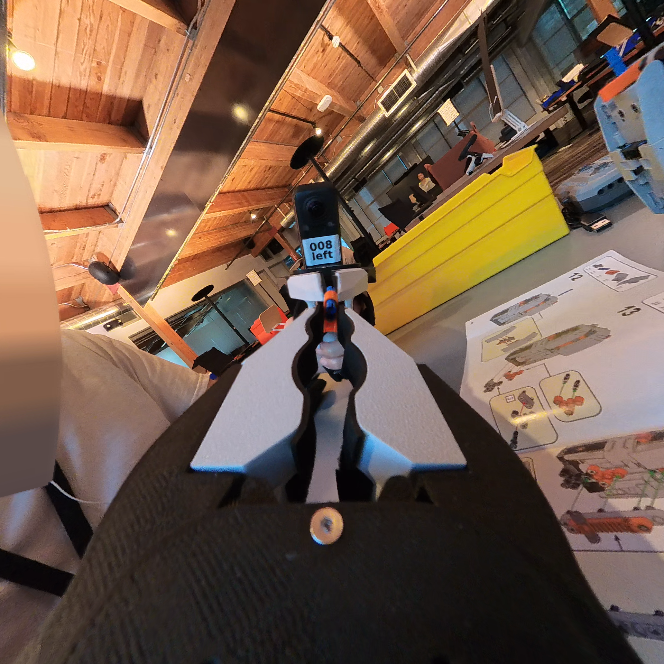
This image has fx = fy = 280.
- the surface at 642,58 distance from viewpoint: 16.1 cm
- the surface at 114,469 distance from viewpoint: 31.5 cm
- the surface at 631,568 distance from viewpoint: 8.2 cm
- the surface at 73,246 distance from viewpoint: 384.9 cm
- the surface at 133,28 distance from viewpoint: 232.4 cm
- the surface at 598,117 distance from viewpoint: 19.7 cm
